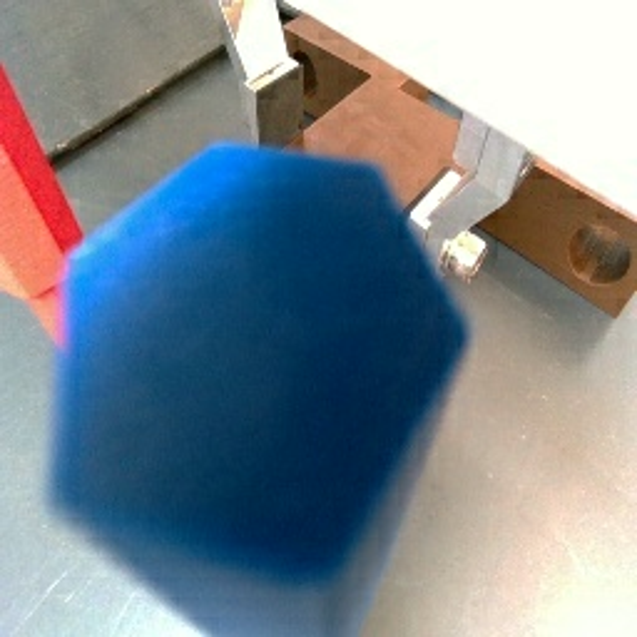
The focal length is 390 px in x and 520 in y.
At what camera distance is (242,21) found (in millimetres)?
140

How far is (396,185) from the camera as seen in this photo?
149 millimetres

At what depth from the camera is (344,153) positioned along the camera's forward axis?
0.522 ft

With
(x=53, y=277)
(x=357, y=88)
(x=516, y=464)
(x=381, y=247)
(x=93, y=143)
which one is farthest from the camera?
(x=93, y=143)

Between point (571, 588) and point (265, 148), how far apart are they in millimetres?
146

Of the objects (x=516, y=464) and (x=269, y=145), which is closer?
(x=516, y=464)

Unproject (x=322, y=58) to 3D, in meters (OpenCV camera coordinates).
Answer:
(0.006, -0.107, 0.210)

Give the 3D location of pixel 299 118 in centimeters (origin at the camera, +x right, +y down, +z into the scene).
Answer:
(-0.5, -6.3, 16.1)

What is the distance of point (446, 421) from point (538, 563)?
0.124 ft

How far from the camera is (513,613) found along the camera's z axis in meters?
0.101

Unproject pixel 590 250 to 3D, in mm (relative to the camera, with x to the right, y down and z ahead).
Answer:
(114, -22, 158)

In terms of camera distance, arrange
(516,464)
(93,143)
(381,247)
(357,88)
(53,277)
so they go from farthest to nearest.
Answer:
1. (93,143)
2. (357,88)
3. (381,247)
4. (516,464)
5. (53,277)

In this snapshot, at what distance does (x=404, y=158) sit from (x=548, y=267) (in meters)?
0.068

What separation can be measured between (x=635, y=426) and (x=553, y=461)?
0.031m

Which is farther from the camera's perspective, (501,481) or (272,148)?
(272,148)

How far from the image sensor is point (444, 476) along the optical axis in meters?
0.119

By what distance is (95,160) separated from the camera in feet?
0.666

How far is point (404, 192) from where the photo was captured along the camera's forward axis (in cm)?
14.6

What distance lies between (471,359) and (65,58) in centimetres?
22.4

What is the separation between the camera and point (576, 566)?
0.106 meters

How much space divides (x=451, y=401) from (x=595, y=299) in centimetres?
6.9

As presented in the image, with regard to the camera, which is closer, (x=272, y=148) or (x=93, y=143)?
(x=272, y=148)

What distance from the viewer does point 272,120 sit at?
153 millimetres
